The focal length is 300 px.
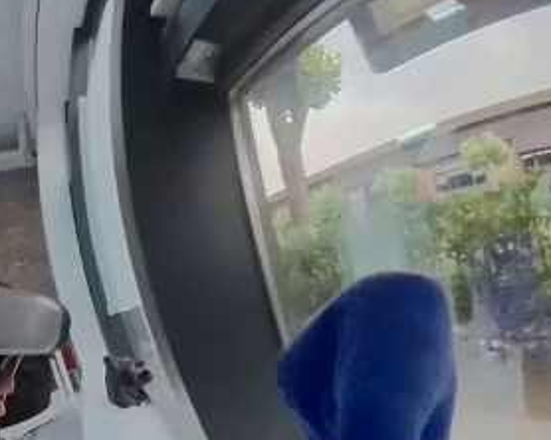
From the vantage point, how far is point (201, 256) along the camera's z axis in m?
0.31

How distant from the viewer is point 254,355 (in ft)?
1.01

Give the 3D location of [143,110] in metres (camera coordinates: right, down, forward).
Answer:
(-0.130, -0.109, 0.306)

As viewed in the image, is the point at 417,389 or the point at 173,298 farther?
the point at 173,298

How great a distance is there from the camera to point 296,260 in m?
0.35

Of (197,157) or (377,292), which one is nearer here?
(377,292)

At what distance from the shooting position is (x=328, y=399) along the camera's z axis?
0.297 feet

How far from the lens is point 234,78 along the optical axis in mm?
337

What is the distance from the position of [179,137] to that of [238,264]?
0.14m

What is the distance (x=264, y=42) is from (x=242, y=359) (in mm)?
310

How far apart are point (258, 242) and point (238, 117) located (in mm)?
145

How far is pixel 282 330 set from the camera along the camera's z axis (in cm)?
32.8

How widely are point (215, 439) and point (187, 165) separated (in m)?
0.27

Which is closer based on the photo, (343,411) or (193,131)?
(343,411)

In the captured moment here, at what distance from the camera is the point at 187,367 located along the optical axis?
0.27 metres

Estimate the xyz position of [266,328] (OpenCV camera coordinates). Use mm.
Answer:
(-14, 117, 323)

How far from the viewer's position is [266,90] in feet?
1.12
